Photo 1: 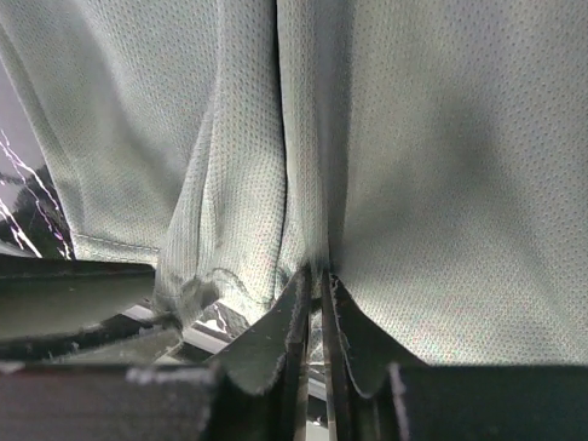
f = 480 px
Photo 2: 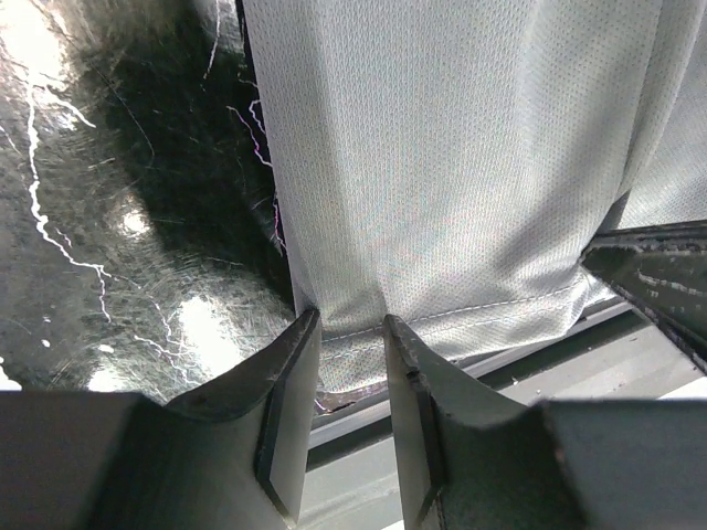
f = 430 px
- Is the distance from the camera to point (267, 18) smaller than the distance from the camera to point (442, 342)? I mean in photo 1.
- Yep
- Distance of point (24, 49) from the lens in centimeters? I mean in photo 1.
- 14.8 cm.
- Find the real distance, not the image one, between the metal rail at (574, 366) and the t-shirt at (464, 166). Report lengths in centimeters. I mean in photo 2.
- 18.4 cm
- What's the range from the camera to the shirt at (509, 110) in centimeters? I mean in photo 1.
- 9.3 cm or so.
